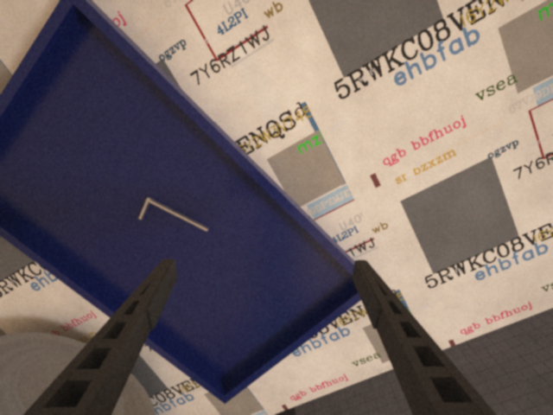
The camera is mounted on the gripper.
Q: How far is the plate near x=42, y=365 from where the picture was taken? (in cm) A rough figure will do.
A: 27 cm.
Q: How far is the hex key near x=170, y=211 from where the picture was taken? (in cm) A rough figure will do.
A: 22 cm.
Q: How far is the tray near x=135, y=150 from where the picture was taken? (in cm) A rough figure will do.
A: 21 cm.
Q: How far is the spot at pixel x=368, y=238 from where the picture was taken? (in cm) A rough figure will do.
A: 23 cm.
Q: How far is the spot at pixel x=167, y=68 from where the picture was taken? (in cm) A rough figure will do.
A: 20 cm.
Q: How far is the spot at pixel x=500, y=358 from where the picture was taken? (in cm) A rough figure will do.
A: 50 cm.
Q: Looking at this photo, is the spot at pixel x=187, y=247 or the spot at pixel x=435, y=91 farther from where the picture was taken?
A: The spot at pixel x=187, y=247.
Q: closer to camera: the spot at pixel x=492, y=75 or the spot at pixel x=133, y=269?
A: The spot at pixel x=492, y=75.
